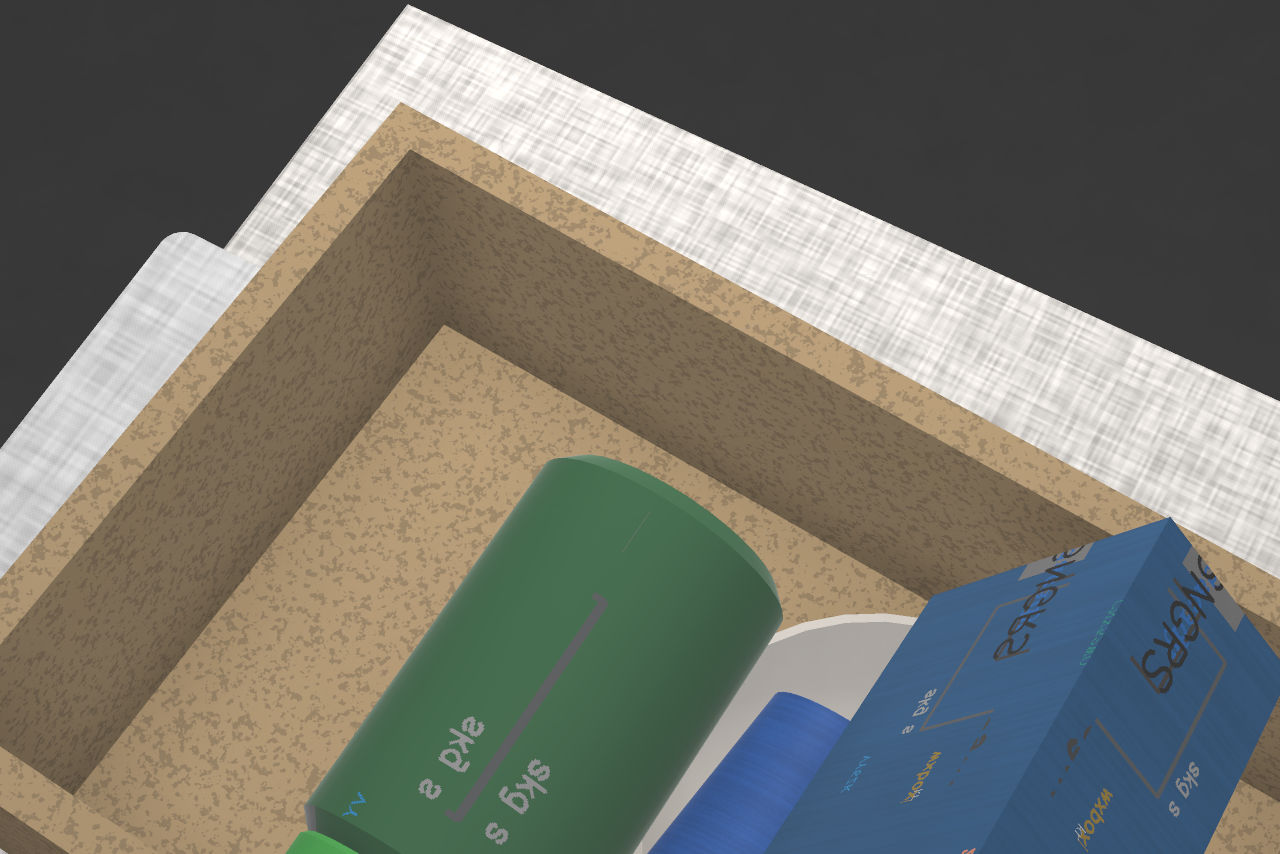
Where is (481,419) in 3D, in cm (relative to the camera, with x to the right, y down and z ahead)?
(-5.8, -0.3, 82.9)

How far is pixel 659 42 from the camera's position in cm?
204.0

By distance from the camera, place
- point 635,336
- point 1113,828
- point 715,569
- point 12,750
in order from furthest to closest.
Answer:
point 635,336 > point 12,750 > point 715,569 > point 1113,828

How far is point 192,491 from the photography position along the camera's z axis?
0.728 metres

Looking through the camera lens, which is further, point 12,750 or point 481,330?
point 481,330

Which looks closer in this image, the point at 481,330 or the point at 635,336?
the point at 635,336

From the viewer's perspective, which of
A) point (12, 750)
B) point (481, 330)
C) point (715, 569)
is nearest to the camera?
point (715, 569)

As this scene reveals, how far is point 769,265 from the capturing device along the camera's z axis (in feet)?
2.821

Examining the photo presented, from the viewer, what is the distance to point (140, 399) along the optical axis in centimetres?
83.7

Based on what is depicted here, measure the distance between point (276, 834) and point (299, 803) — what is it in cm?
1.3

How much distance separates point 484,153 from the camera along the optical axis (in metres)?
0.742

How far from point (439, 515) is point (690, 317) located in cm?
14.2

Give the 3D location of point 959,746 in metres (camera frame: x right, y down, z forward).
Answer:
(0.085, 0.085, 0.597)

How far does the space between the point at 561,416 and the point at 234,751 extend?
16.9 centimetres

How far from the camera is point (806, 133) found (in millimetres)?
1992

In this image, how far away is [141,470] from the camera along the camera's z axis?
69.1 centimetres

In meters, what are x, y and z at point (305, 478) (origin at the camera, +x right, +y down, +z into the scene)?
(-0.120, 0.018, 0.805)

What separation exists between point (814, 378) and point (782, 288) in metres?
0.154

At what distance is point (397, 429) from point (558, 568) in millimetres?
218

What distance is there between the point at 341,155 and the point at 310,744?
0.245 meters

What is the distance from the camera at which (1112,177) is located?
1965mm

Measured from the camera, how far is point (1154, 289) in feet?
6.275
